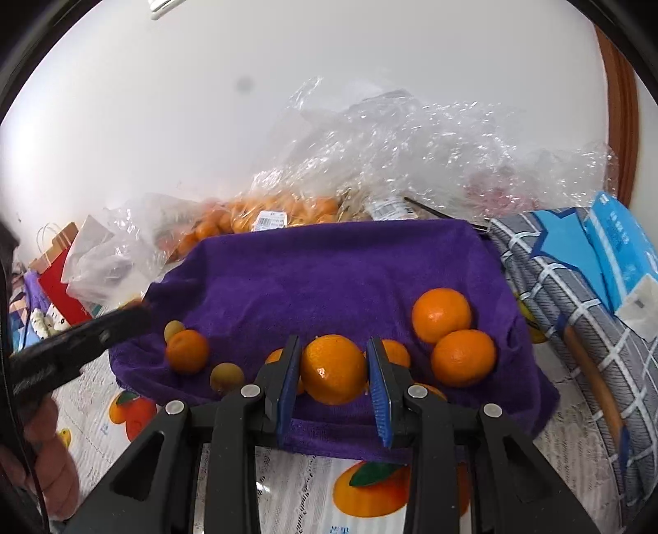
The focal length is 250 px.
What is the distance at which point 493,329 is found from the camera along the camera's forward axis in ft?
0.480

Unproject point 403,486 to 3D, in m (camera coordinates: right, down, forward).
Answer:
(0.041, 0.122, 0.108)

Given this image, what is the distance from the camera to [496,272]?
0.173 metres

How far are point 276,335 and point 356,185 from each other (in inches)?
8.63

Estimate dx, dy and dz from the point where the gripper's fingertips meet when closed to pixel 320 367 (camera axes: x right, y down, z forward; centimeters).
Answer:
(-0.7, 0.0, -2.6)

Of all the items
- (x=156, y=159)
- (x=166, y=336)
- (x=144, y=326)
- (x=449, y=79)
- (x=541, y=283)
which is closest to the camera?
(x=144, y=326)

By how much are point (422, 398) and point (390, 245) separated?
201 millimetres

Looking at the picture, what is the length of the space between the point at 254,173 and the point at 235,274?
0.670 ft

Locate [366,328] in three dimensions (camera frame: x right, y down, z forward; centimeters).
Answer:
(2.5, 3.9, 19.9)

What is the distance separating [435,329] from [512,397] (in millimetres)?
69

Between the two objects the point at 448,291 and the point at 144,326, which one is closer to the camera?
the point at 144,326

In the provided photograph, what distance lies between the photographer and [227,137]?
357 mm

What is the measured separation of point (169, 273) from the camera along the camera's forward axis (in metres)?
0.252

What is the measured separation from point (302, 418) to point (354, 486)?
0.058m

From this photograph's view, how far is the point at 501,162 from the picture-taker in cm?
26.8

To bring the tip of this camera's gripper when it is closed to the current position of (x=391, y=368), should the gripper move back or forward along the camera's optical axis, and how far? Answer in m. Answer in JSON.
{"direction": "back", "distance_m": 0.037}

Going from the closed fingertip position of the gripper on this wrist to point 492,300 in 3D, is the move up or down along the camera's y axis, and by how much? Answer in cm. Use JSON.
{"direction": "up", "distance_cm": 2.1}

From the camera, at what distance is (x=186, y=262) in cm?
27.4

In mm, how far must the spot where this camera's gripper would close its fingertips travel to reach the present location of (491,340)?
95

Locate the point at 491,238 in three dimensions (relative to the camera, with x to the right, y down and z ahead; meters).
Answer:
(0.151, -0.040, 0.209)

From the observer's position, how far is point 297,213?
313 millimetres

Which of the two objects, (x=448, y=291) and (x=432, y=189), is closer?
(x=448, y=291)

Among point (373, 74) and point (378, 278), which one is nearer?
point (378, 278)

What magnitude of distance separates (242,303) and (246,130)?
29.3 cm

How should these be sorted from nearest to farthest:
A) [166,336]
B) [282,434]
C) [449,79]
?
1. [282,434]
2. [166,336]
3. [449,79]

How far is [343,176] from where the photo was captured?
0.327 m

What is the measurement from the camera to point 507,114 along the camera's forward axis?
0.257 meters
